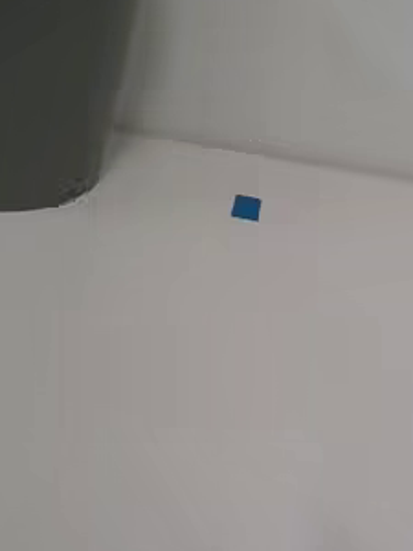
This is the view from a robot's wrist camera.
Operator: how far is it the gray bin at [2, 13] to point [312, 46]
Robot: ~271 millimetres
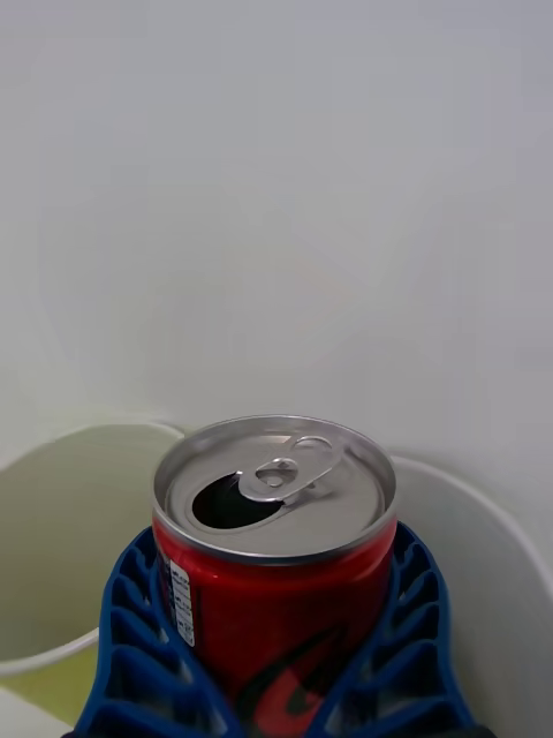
Operator: how far is it point [82, 349] to point [252, 348]
Robot: ~144 millimetres
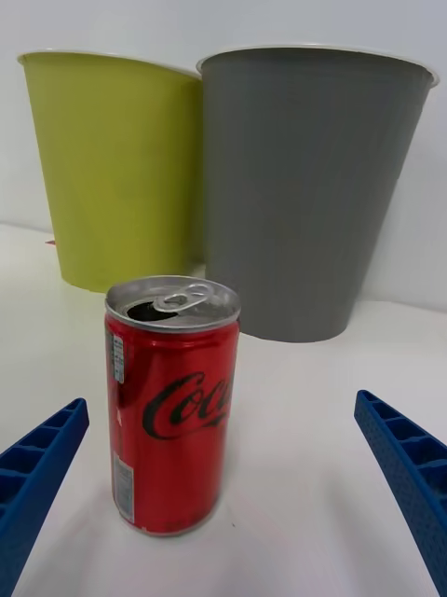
Operator: how far is it the can at [169, 403] to point [152, 254]
Robot: ~303 millimetres
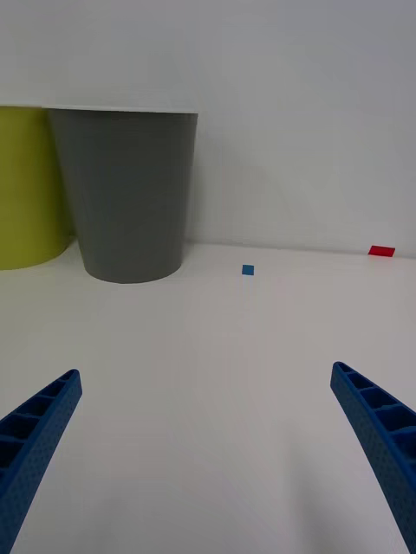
Operator: how far is it point [187, 346] to the gray bin at [130, 199]
Robot: ~199 millimetres
